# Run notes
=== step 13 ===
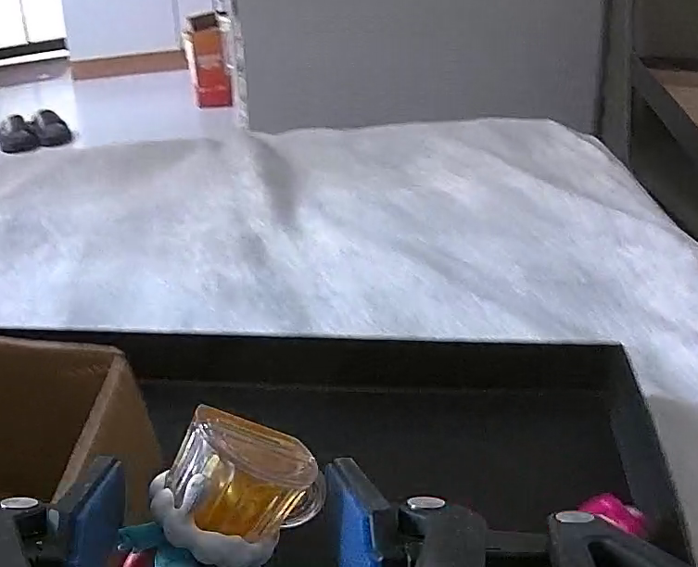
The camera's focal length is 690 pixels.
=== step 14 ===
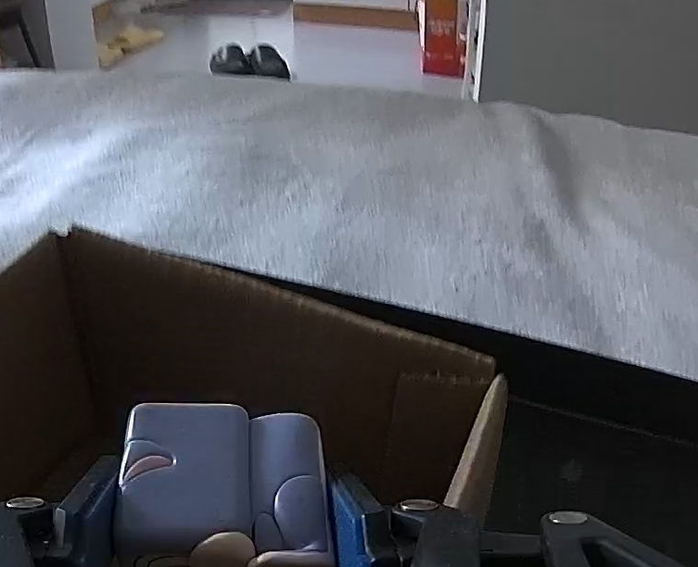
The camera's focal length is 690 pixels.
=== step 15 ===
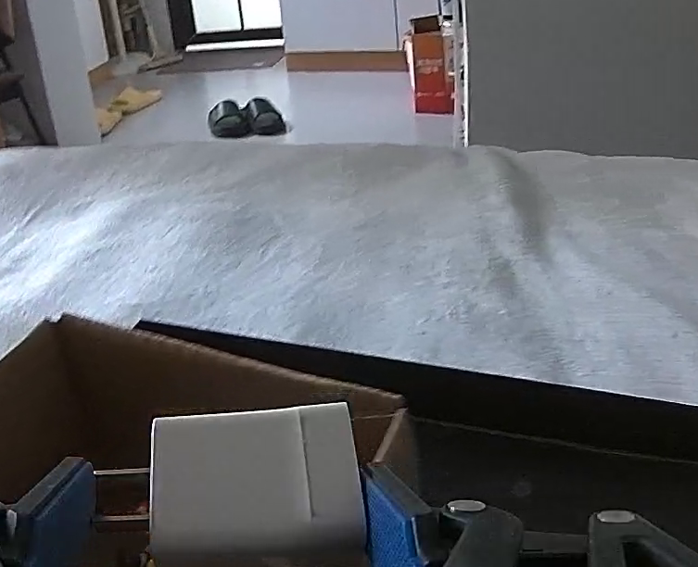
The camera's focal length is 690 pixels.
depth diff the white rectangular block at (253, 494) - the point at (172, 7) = -113.1 in
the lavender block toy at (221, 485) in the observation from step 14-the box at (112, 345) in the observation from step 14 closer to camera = The lavender block toy
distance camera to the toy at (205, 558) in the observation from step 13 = 4.4 in
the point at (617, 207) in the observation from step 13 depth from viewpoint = 20.5 in
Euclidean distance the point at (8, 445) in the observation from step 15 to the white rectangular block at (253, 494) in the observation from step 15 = 6.1 in
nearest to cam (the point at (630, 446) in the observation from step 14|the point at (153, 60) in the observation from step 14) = The point at (630, 446) in the observation from step 14
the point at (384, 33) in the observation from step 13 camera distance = 57.9 in
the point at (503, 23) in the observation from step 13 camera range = 58.1 in
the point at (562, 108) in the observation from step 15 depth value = 56.7 in
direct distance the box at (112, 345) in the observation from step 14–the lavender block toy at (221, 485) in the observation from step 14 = 4.6 in
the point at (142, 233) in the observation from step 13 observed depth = 20.5 in
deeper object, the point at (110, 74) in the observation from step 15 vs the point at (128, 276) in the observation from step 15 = The point at (110, 74) in the observation from step 15
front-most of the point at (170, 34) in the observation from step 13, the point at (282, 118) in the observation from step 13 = The point at (282, 118) in the observation from step 13
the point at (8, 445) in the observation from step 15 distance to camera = 8.9 in
